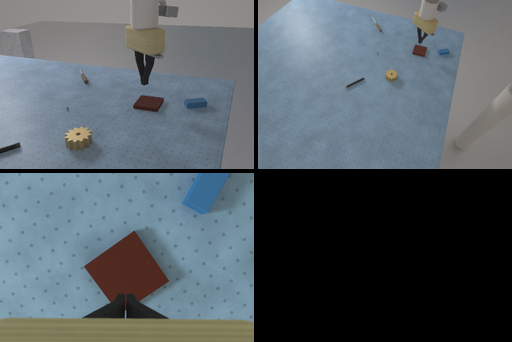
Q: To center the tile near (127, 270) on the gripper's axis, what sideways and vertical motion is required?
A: 1 mm to the right and 17 mm up to line up with the tile near (127, 270).
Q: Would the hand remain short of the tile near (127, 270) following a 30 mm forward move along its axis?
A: Yes.
